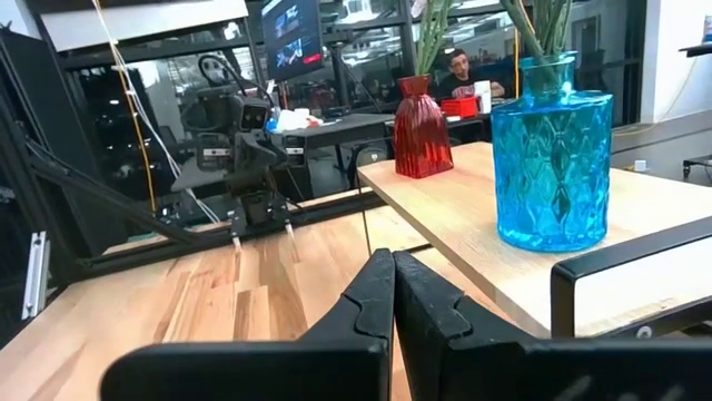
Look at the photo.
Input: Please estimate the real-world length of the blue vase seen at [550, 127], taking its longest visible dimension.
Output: 108 millimetres
